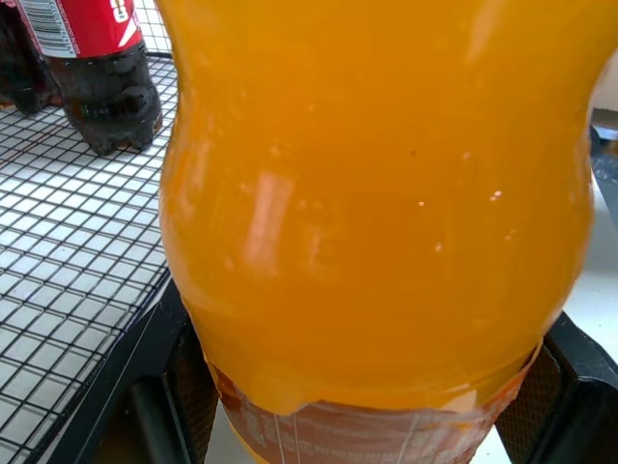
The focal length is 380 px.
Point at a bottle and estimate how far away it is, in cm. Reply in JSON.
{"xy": [89, 41], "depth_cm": 21.2}
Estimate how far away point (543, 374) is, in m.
0.064
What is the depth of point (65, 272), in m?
0.195
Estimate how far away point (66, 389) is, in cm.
15.1
